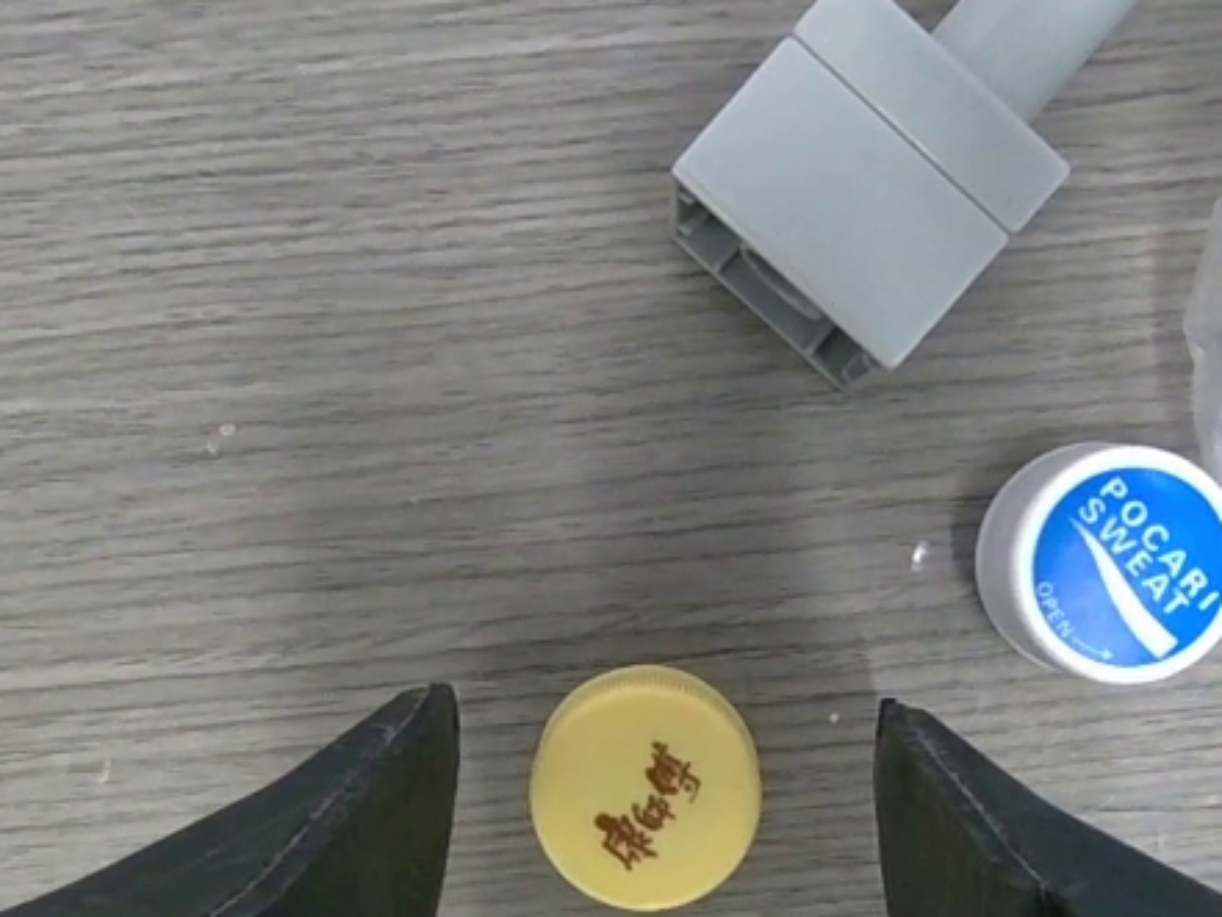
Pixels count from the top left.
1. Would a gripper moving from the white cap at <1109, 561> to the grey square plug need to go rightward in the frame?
No
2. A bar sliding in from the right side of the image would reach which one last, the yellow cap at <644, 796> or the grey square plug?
The yellow cap
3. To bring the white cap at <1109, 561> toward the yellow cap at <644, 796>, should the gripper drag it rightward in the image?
No
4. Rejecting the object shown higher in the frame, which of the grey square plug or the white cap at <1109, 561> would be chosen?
The white cap
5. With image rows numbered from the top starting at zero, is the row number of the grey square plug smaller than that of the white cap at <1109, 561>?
Yes
